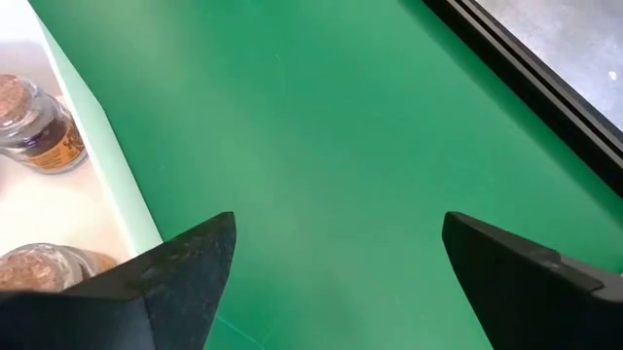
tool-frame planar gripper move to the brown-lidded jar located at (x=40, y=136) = 159 millimeters left; 14 millimeters up
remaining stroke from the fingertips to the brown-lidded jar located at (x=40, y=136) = 72 millimeters
